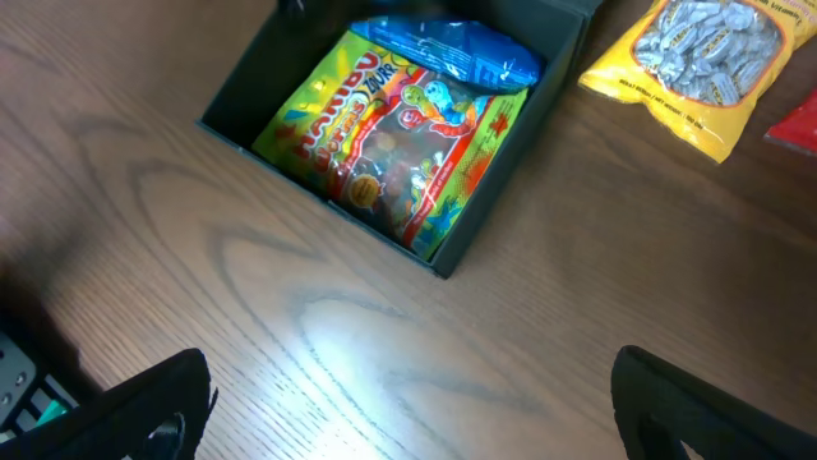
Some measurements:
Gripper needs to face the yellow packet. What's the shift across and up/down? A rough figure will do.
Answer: 20cm to the right / 6cm up.
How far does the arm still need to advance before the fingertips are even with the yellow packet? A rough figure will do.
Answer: Approx. 23cm.
